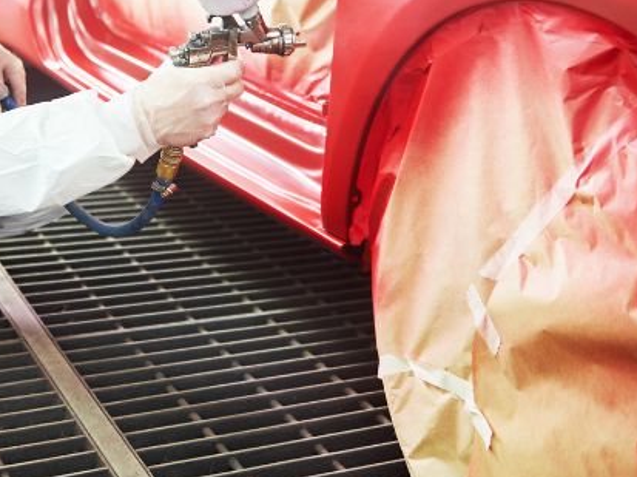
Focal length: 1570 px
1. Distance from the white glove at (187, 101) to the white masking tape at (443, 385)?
The distance from the white masking tape at (443, 385) to the white glove at (187, 101) is 0.41 m.
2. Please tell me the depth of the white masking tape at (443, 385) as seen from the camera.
The estimated depth of the white masking tape at (443, 385) from the camera is 1.63 m.
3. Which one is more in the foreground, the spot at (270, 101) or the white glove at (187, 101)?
Measured from the camera, the closer of the spot at (270, 101) and the white glove at (187, 101) is the white glove at (187, 101).
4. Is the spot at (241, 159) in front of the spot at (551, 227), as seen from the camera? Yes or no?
no
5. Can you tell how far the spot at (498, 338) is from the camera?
Relative to the camera, the spot at (498, 338) sits at a depth of 1.51 m.
